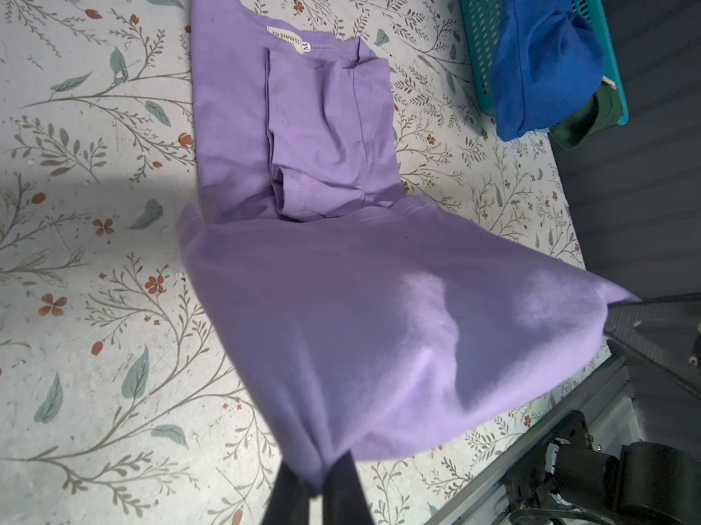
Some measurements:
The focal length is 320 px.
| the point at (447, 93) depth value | 18.3 in |
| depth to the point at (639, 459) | 14.8 in |
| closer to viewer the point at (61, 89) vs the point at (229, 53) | The point at (61, 89) |
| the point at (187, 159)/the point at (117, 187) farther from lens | The point at (187, 159) |
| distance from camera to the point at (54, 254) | 7.1 in |
